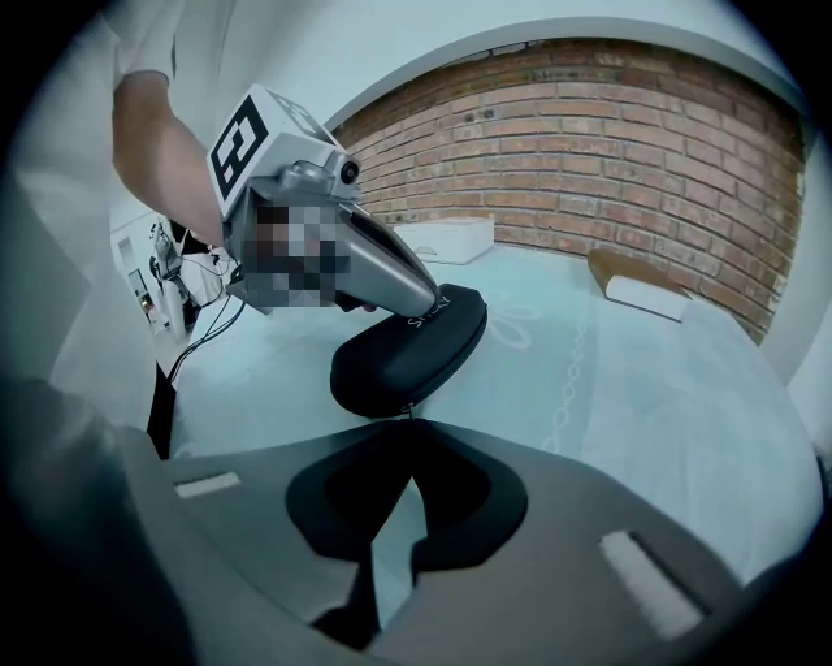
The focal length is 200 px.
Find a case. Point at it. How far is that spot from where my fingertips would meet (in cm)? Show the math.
Where the fingertips would meet: at (405, 415), depth ~ 10.7 cm
Case: at (408, 345), depth ~ 11.9 cm
Forward = object depth - fingertip depth = 11.9 - 10.7 = 1.2 cm
Right of the fingertips ~ 0.1 cm
Down from the fingertips ~ -4.0 cm
Total distance = sqrt(forward**2 + right**2 + down**2) = sqrt(1.2**2 + 0.1**2 + (-4.0)**2) = 4.2 cm
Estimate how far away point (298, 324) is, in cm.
26.5
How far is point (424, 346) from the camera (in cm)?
12.1
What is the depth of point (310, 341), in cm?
22.6
